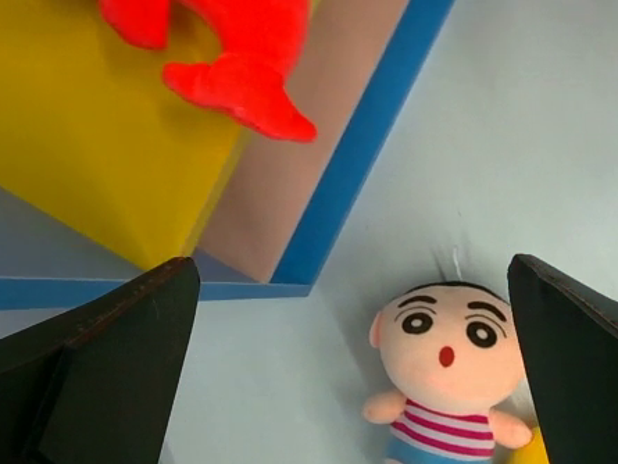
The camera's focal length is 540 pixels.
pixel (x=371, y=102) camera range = 518 mm.
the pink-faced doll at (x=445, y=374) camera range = 395 mm.
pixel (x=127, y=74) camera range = 277 mm.
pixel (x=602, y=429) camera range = 92 mm.
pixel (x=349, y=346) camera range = 509 mm.
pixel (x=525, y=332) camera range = 133 mm.
